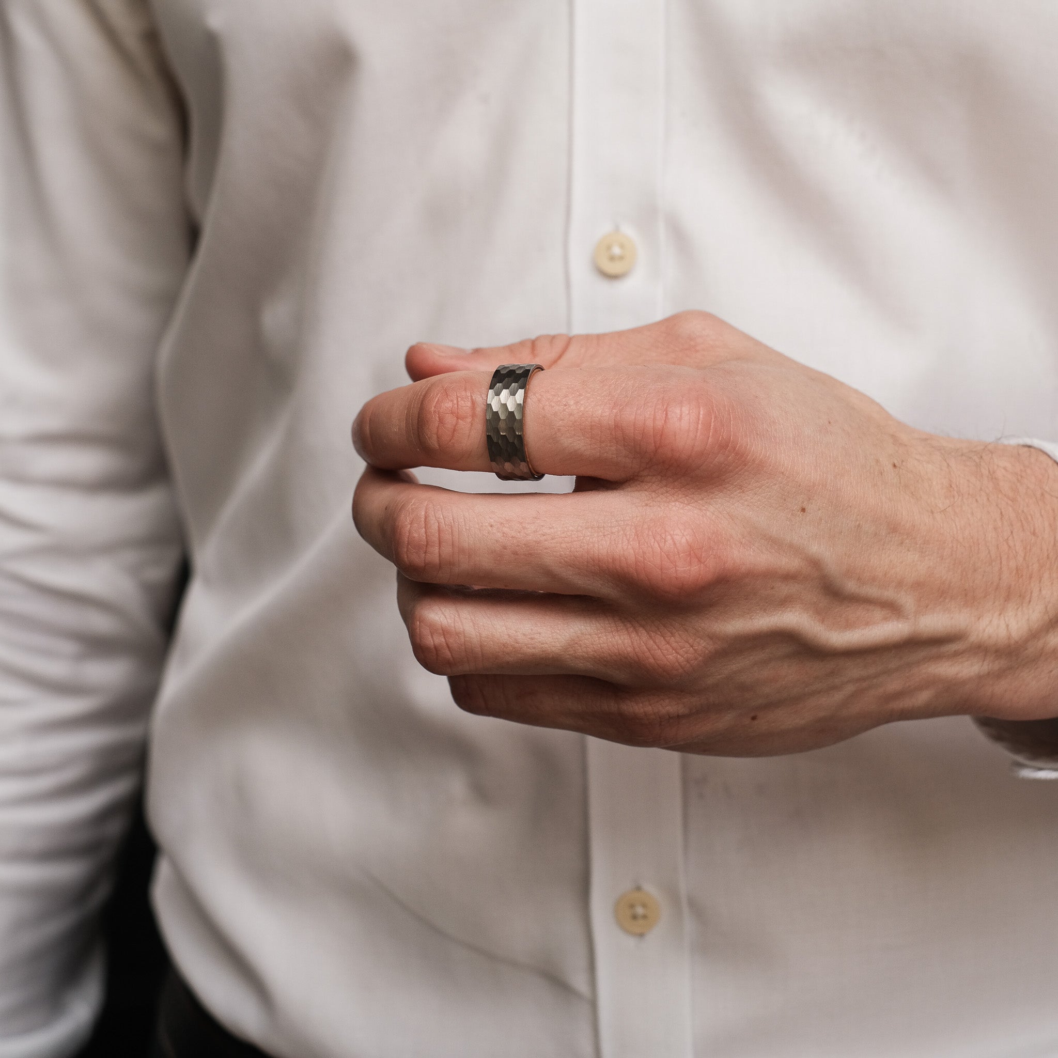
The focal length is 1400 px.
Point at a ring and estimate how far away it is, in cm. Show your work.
Location: (509, 422)
Endpoints: (508, 364), (509, 480)
Span in pixels = √((509 − 508)² + (480 − 364)²) = 116 px
Real span ≈ 2.2 cm
Distance = focal length × real span / span in pixels = 1400 × 2.2 / 116 = 26.6 cm
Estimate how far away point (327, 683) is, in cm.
38.1
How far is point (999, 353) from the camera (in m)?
0.339
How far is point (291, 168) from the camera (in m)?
0.386
